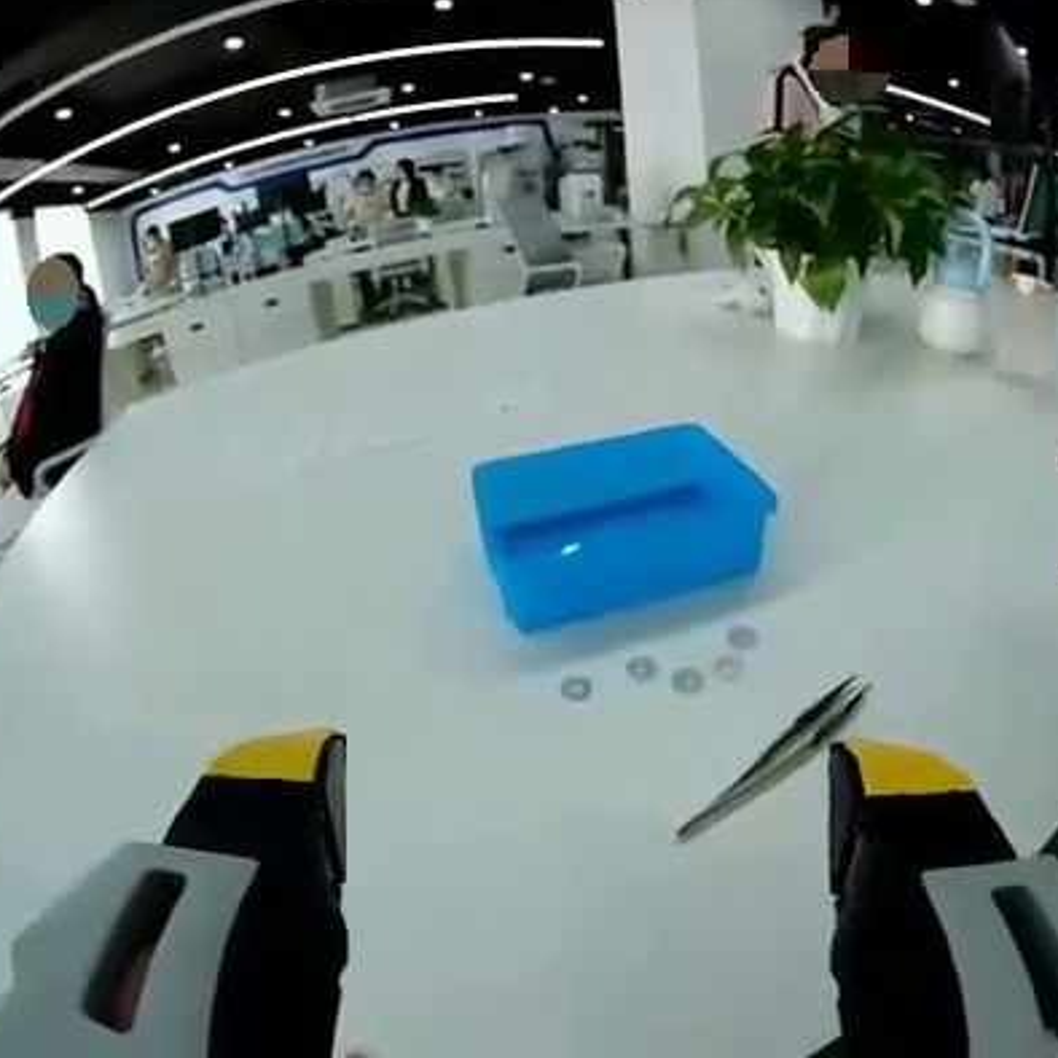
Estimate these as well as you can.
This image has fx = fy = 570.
### Which half of the photo, right or left, would you crop off to get rid of the part of the white pot near [804, 320]?
right

### Suppose the potted plant gets bumped rightward in the photo. Does that move it toward the centre?
no

